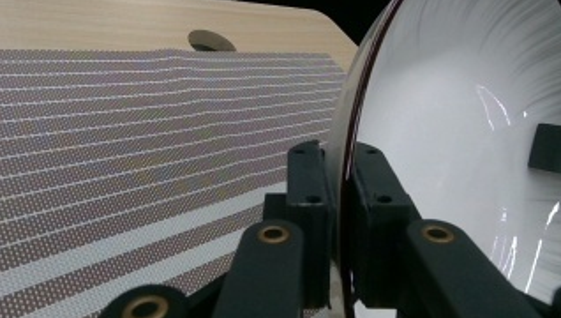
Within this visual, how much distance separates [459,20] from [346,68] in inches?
12.85

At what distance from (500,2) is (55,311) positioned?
24.1 centimetres

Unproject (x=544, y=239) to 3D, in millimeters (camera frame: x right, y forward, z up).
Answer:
(141, 196, -43)

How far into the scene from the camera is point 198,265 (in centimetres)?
22.2

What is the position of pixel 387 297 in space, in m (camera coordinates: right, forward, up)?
(0.022, 0.079, -0.029)

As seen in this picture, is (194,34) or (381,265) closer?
(381,265)

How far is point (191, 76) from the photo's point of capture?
32.6cm

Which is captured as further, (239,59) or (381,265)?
(239,59)

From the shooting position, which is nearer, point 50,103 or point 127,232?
point 127,232

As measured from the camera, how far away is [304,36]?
1.578 feet

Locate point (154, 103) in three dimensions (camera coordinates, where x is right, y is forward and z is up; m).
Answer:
(-0.093, 0.289, 0.041)

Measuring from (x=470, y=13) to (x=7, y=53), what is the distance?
278 millimetres

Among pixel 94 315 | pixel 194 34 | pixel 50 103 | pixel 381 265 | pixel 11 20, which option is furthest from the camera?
pixel 194 34

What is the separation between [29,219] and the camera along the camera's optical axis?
19.8 centimetres

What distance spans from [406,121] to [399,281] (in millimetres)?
100

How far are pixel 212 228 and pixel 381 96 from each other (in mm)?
141

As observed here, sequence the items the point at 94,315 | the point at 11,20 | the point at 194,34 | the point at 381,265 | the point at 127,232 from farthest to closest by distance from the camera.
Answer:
the point at 194,34 > the point at 11,20 > the point at 127,232 > the point at 94,315 > the point at 381,265

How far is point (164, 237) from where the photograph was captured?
224 mm

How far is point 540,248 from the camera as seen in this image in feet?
0.642

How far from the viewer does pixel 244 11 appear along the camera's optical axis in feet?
1.476

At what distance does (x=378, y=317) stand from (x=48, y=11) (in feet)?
1.054

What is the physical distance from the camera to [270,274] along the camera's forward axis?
0.061m

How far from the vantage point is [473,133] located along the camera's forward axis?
0.602 ft
